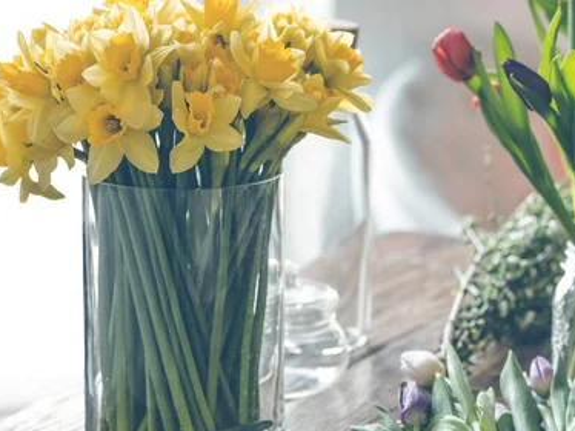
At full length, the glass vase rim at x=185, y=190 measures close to 0.15 m.
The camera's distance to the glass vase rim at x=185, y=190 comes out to 1.50 m.
